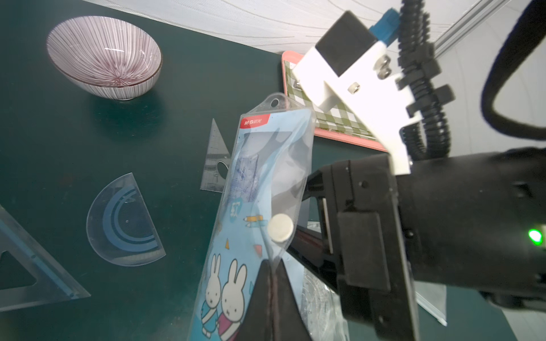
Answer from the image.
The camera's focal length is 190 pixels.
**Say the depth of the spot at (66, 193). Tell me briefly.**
It's 20.9 centimetres away.

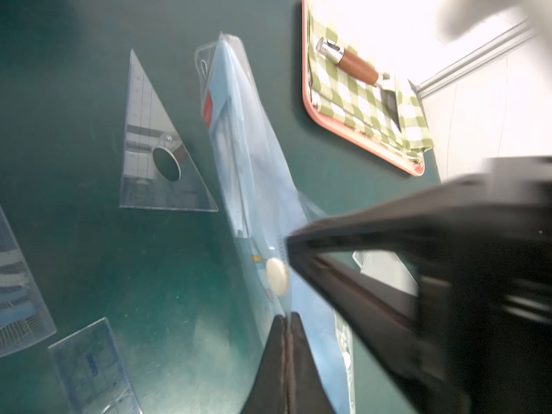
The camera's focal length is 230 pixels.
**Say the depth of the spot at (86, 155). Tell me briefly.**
It's 15.3 centimetres away.

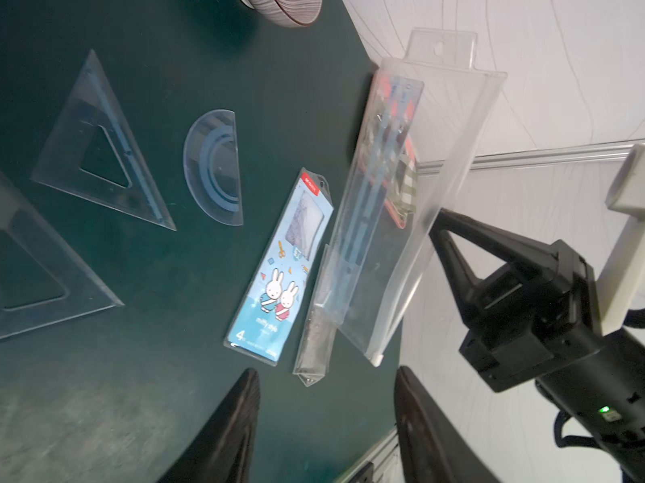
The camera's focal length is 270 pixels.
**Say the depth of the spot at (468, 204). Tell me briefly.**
It's 80.6 centimetres away.

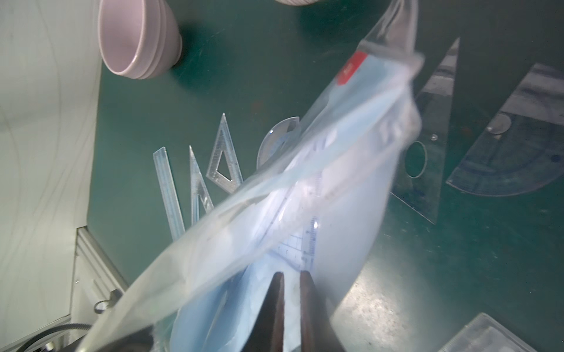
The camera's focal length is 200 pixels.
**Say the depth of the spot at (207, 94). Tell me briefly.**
It's 27.4 centimetres away.

